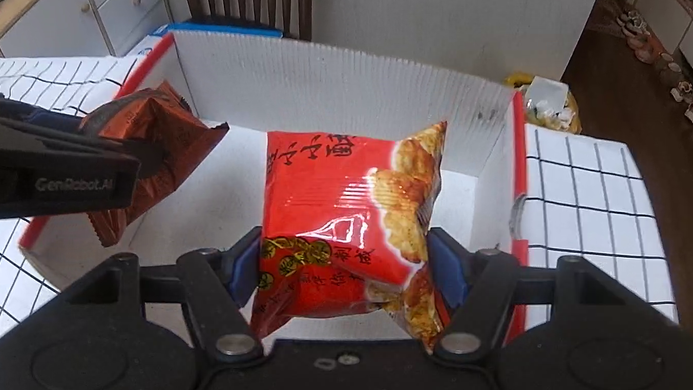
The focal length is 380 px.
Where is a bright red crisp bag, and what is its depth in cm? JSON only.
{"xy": [342, 211], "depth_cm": 12.1}
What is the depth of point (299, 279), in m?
0.12
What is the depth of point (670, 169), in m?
1.29
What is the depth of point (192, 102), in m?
0.34
